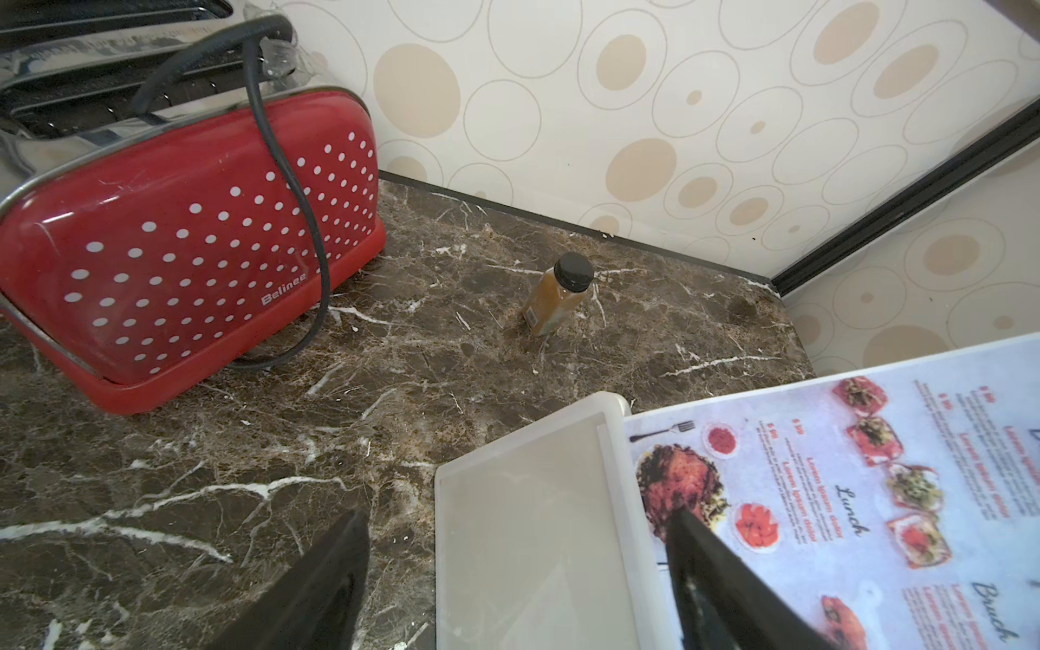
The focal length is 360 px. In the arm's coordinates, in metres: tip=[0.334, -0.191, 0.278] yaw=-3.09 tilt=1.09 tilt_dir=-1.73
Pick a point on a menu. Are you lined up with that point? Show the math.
Menu: at (864, 481)
Spot straight below the gripper: (397, 564)
Error right in the picture ≈ 0.152 m
Error up in the picture ≈ 0.020 m
Picture right, in the arm's axes = (cos(yaw), sin(yaw)) = (cos(-3.09), sin(-3.09)) = (-0.999, -0.052)
Picture up, in the arm's axes = (-sin(yaw), cos(yaw)) = (0.052, -0.999)
Move = error right × picture right + error up × picture up = 0.152 × (-0.999, -0.052) + 0.020 × (0.052, -0.999) = (-0.151, -0.028) m
New position = tip + move = (0.334, -0.191) + (-0.151, -0.028) = (0.183, -0.219) m
Distance to move = √((-0.151)² + (-0.028)²) = 0.154 m
Lined up (within 0.02 m)? 0.154 ≥ 0.02, so no
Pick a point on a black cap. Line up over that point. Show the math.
Black cap: at (572, 269)
Spot straight below the gripper: (397, 564)
Error right in the picture ≈ 0.126 m
Error up in the picture ≈ 0.247 m
Picture right, in the arm's axes = (cos(yaw), sin(yaw)) = (cos(-3.09), sin(-3.09)) = (-0.999, -0.052)
Picture up, in the arm's axes = (-sin(yaw), cos(yaw)) = (0.052, -0.999)
Move = error right × picture right + error up × picture up = 0.126 × (-0.999, -0.052) + 0.247 × (0.052, -0.999) = (-0.113, -0.253) m
New position = tip + move = (0.334, -0.191) + (-0.113, -0.253) = (0.221, -0.444) m
Distance to move = √((-0.113)² + (-0.253)²) = 0.277 m
Lined up before moving (within 0.02 m)? 0.277 ≥ 0.02, so no
